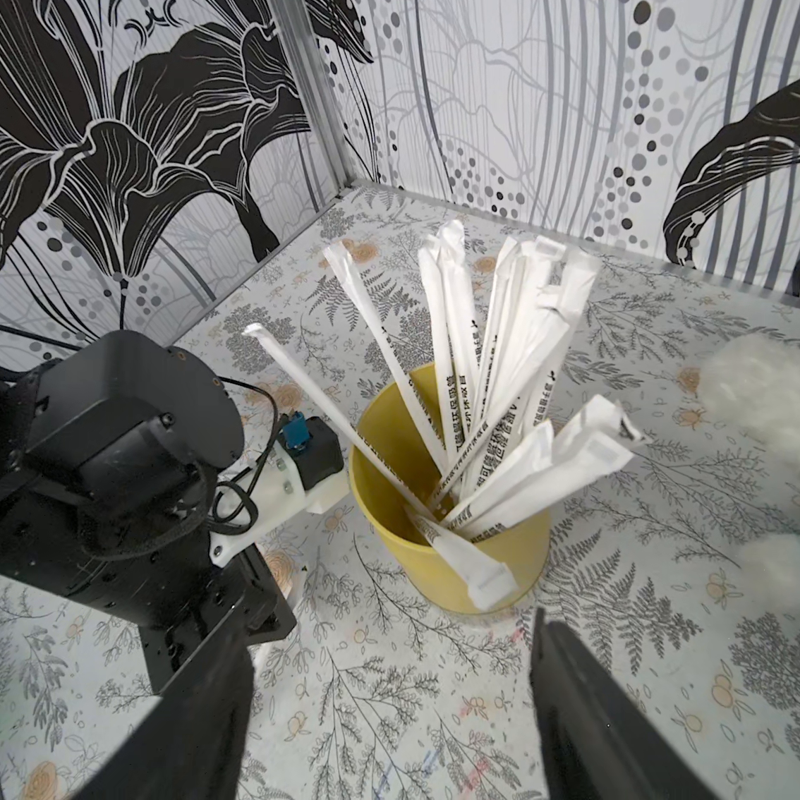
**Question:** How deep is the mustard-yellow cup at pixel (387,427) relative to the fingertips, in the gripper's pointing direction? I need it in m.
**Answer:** ~0.201 m

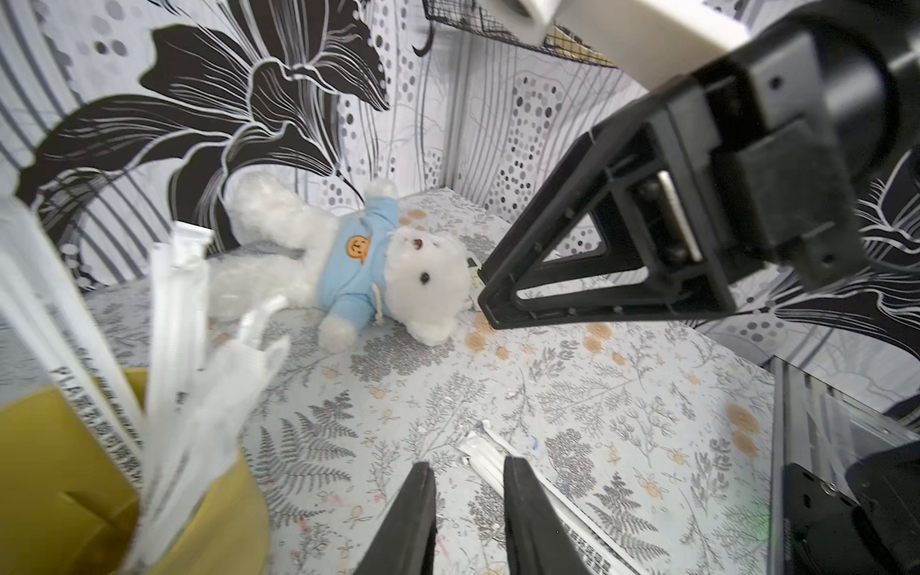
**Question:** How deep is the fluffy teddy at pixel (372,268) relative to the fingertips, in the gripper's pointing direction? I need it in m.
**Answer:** ~0.294 m

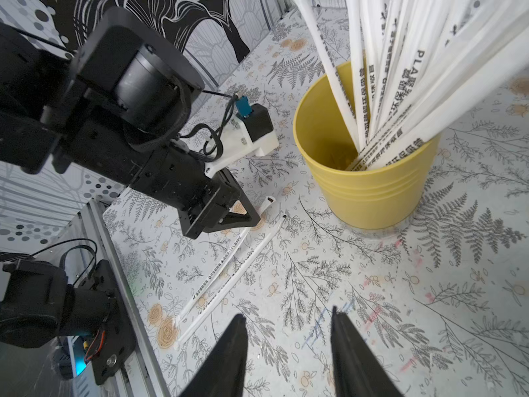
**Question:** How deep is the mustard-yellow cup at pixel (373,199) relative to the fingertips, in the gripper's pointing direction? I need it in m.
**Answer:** ~0.100 m

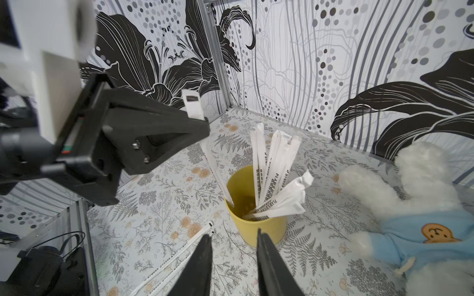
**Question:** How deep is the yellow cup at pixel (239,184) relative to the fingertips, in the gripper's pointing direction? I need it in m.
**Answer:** ~0.223 m

